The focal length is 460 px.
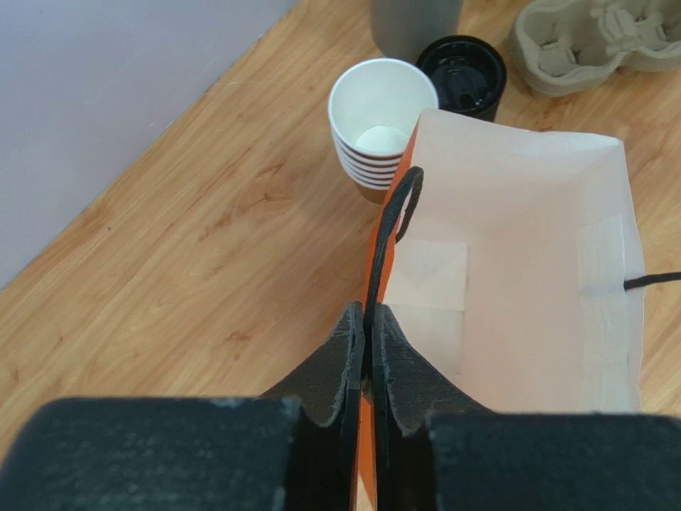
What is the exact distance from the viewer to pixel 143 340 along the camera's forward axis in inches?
20.21

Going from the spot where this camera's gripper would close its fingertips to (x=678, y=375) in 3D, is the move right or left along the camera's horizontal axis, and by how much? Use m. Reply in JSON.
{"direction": "right", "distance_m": 0.339}

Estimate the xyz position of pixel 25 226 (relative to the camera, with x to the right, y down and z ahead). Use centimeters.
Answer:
(-33.3, -3.1, 50.7)

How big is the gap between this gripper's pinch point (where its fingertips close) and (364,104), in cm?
28.7

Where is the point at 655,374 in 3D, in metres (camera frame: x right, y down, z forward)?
(0.325, 0.122, 0.450)

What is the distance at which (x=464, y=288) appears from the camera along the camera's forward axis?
0.475m

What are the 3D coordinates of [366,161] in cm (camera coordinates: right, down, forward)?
(2.2, -7.7, 37.9)

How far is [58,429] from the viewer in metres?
0.033

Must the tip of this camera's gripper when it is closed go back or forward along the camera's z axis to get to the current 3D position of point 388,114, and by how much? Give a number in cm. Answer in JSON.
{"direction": "forward", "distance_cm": 25.1}

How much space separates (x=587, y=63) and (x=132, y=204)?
0.541m

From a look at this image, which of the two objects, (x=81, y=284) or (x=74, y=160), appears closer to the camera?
(x=74, y=160)

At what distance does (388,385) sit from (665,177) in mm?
554

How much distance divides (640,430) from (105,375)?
22.20 inches

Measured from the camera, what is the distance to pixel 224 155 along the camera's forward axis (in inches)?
21.70

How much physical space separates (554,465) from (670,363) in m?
0.542

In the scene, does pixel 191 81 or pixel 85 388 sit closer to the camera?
pixel 85 388

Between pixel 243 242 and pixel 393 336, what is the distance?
432mm

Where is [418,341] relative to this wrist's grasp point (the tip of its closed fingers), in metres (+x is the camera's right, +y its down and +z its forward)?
(0.072, 0.069, 0.323)

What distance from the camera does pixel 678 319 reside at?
45.9 cm

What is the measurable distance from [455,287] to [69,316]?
425mm

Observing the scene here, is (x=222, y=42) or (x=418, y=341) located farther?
(x=222, y=42)

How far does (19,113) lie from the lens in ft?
1.372

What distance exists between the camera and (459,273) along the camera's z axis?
48.0 cm

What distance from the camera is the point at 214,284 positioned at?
0.518 meters

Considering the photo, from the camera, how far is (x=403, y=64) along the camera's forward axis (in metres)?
0.377
